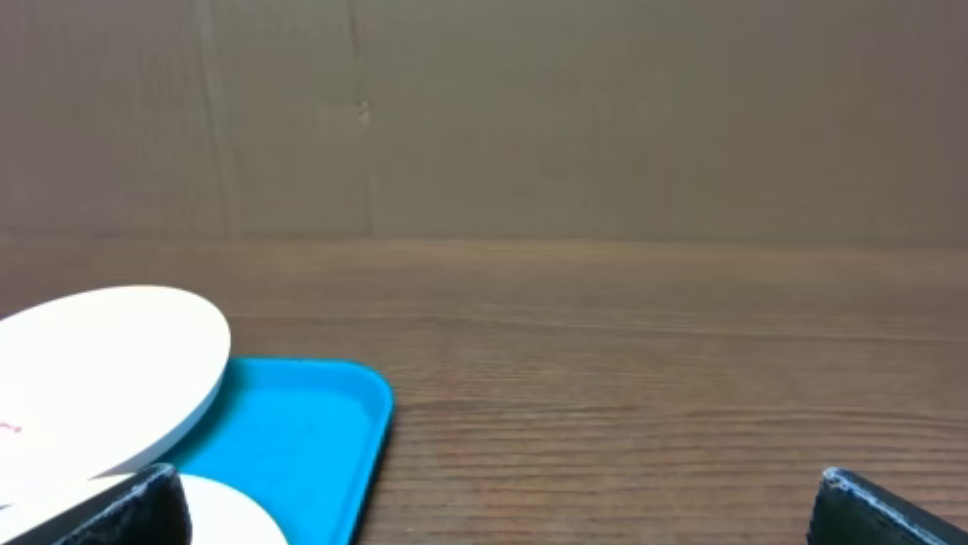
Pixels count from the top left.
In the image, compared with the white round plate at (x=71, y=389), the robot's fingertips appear lower.
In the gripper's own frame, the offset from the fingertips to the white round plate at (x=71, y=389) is 10.5 inches to the left, 6.6 inches down and 10.2 inches forward.
